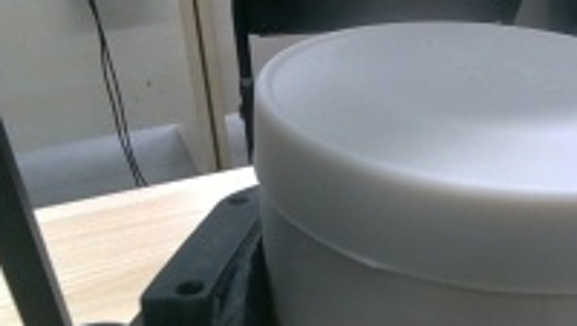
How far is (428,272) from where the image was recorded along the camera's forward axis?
0.056 meters

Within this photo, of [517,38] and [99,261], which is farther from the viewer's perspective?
[99,261]

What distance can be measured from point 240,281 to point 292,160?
2.3 cm

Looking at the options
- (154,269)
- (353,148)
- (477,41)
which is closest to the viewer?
(353,148)

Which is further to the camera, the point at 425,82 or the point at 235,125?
the point at 235,125

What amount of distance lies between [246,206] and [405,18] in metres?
0.951

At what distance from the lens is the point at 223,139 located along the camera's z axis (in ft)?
5.315

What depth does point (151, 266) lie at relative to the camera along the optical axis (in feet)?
1.405

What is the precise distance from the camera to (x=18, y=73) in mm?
1490

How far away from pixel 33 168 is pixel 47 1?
1.249 feet

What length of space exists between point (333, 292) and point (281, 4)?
0.920 m

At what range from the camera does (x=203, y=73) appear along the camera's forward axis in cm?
157.2

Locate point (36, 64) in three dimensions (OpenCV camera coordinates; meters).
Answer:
(-0.535, -0.211, 1.494)

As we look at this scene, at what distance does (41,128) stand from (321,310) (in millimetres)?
1589

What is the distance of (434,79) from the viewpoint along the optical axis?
7.4cm

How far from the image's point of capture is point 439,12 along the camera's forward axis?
0.995m

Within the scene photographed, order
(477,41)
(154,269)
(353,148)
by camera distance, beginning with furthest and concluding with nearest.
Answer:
1. (154,269)
2. (477,41)
3. (353,148)

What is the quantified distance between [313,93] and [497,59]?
28 mm

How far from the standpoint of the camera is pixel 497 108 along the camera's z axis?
0.218ft

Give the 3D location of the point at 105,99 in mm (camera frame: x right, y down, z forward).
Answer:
(-413, -145, 1568)

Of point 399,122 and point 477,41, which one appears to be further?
point 477,41

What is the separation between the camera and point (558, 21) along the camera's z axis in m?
1.417

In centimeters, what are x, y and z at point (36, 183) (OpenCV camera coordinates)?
(-56.5, 4.9, 156.6)
